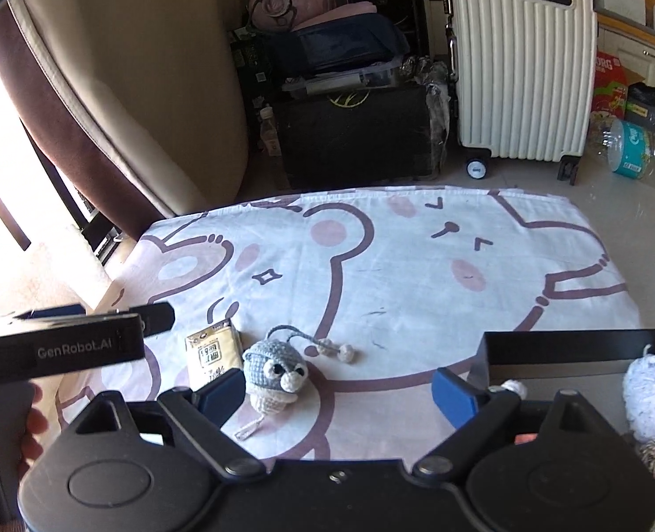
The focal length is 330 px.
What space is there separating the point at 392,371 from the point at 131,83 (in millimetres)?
530

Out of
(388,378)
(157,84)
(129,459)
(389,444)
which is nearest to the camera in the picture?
(129,459)

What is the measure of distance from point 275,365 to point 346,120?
588 mm

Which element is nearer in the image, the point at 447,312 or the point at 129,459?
the point at 129,459

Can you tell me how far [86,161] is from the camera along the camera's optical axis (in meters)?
0.383

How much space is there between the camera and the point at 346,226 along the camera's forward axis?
0.409 m

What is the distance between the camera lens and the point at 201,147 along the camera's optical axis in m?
0.604

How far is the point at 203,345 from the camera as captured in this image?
28.7 centimetres

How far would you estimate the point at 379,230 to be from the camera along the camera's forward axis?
0.391 meters

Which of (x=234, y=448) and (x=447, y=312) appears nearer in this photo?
(x=234, y=448)

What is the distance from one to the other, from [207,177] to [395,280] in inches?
18.52

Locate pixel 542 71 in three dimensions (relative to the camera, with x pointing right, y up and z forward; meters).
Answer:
(0.466, 0.447, 0.518)

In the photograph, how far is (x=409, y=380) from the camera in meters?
0.251

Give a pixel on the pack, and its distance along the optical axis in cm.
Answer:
[212, 353], 27.7 cm

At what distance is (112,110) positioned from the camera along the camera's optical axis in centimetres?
35.0

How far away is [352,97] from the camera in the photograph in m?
0.642

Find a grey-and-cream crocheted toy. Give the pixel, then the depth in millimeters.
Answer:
(274, 373), 229 millimeters

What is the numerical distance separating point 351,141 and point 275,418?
60.6cm

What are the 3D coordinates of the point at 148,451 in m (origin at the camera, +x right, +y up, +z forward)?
(-0.038, -0.037, 0.053)

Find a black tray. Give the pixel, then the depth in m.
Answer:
(582,349), 0.187 m
